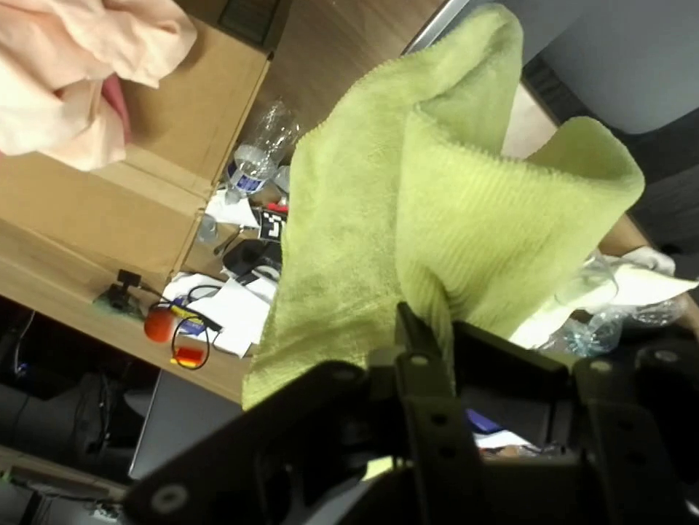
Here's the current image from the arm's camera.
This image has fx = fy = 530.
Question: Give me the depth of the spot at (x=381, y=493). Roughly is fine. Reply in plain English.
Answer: The camera is 88 mm from the spot at (x=381, y=493).

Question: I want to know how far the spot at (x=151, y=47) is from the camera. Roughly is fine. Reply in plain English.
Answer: Its depth is about 375 mm.

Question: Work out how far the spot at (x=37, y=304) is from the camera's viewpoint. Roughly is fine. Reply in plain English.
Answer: I'd estimate 1302 mm.

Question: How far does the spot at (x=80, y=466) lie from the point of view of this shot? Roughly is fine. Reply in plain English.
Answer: It's about 3066 mm away.

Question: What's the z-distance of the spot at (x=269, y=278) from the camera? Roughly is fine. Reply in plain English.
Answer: Somewhere near 1032 mm.

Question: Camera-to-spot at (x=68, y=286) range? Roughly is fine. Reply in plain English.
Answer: Around 1217 mm.

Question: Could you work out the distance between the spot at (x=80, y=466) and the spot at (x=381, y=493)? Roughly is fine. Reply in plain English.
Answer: Roughly 3560 mm in a straight line.

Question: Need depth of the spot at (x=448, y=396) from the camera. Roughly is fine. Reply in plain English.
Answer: It's roughly 106 mm from the lens.

